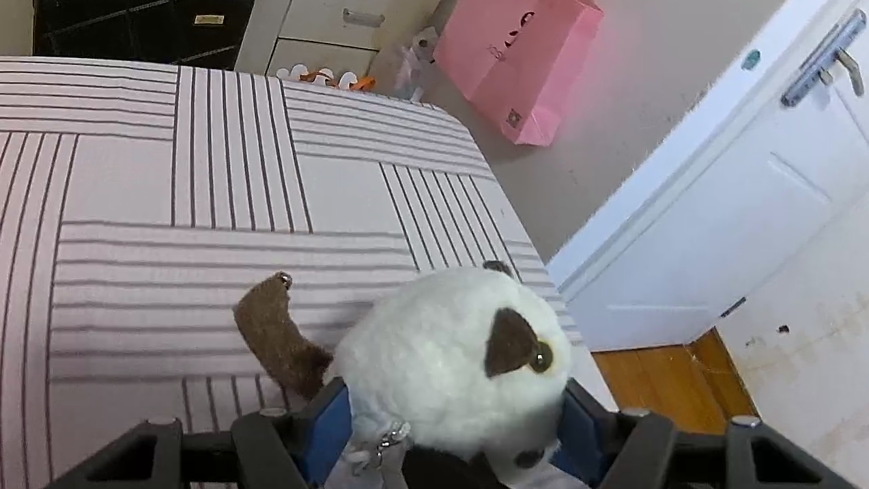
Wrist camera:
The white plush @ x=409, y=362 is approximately 6.5 cm in width.
